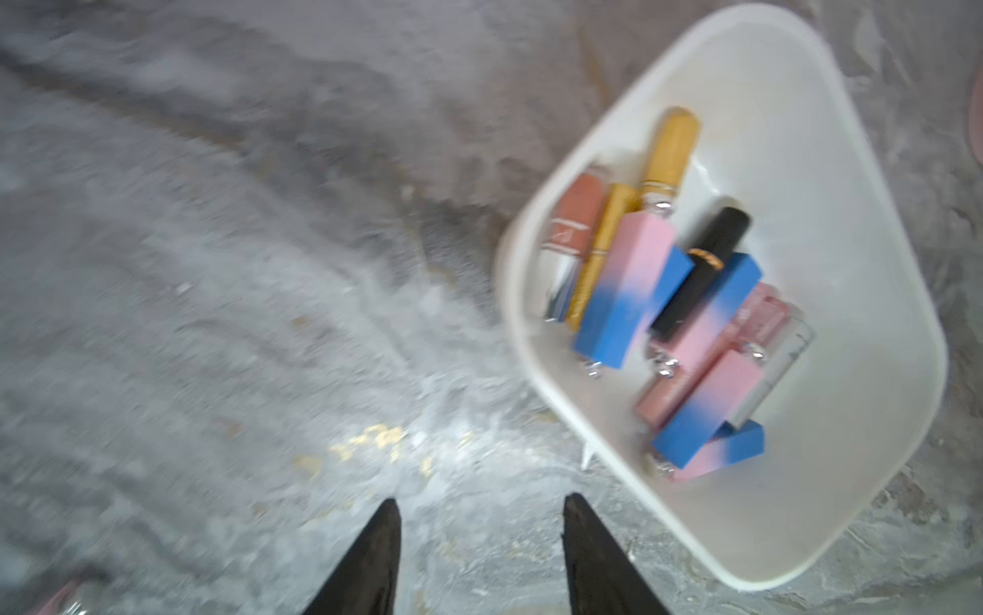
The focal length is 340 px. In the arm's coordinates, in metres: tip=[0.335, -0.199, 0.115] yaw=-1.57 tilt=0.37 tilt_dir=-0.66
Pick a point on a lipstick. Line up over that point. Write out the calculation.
Lipstick: pixel (711, 250)
Where the gripper would land: (441, 377)
Gap right in the picture ~ 0.152 m
Gap up in the picture ~ 0.064 m
Picture right, in the arm's axes = (cos(yaw), sin(yaw)) = (cos(-1.57), sin(-1.57)) = (0.001, -1.000)
Picture up, in the arm's axes = (-sin(yaw), cos(yaw)) = (1.000, 0.001)
Move = gap right * picture right + gap up * picture up = 0.152 * (0.001, -1.000) + 0.064 * (1.000, 0.001) = (0.064, -0.152) m
New position = tip + move = (0.335, -0.199) + (0.064, -0.152) = (0.399, -0.351) m
Length of the move = sqrt(0.064**2 + (-0.152)**2) = 0.165 m
Already lined up (within 0.02 m)? 0.165 >= 0.02, so no
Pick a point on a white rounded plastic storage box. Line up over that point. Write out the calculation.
White rounded plastic storage box: pixel (783, 152)
Where the gripper would land: (441, 377)
Gap right in the picture ~ 0.171 m
Gap up in the picture ~ 0.110 m
Picture right, in the arm's axes = (cos(yaw), sin(yaw)) = (cos(-1.57), sin(-1.57)) = (0.001, -1.000)
Picture up, in the arm's axes = (-sin(yaw), cos(yaw)) = (1.000, 0.001)
Move = gap right * picture right + gap up * picture up = 0.171 * (0.001, -1.000) + 0.110 * (1.000, 0.001) = (0.110, -0.171) m
New position = tip + move = (0.335, -0.199) + (0.110, -0.171) = (0.445, -0.370) m
Length of the move = sqrt(0.110**2 + (-0.171)**2) = 0.203 m
Already lined up (within 0.02 m)? 0.203 >= 0.02, so no
